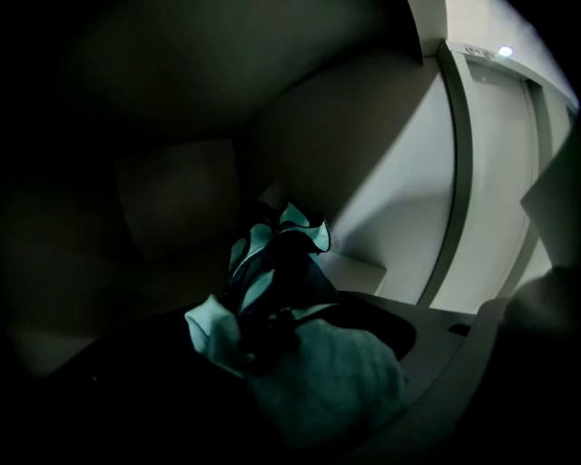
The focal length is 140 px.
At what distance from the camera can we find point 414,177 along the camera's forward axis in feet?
0.286

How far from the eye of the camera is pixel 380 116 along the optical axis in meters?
0.082

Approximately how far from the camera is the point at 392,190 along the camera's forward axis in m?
0.104

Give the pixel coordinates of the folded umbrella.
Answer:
(271,291)
